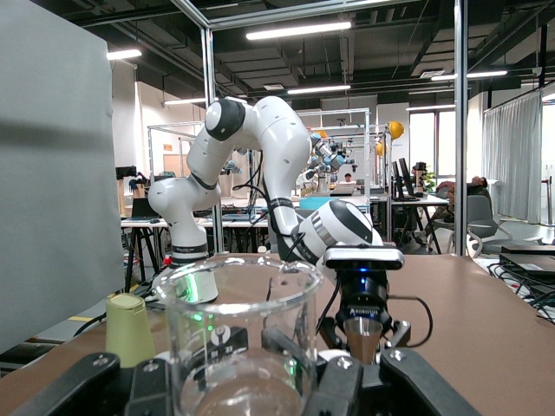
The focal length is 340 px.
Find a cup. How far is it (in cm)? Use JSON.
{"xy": [244, 353], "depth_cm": 9.5}
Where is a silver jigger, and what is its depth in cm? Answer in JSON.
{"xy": [362, 331], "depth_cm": 43.8}
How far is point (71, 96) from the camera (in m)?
1.595
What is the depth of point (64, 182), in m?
1.546
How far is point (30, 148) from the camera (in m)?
1.383
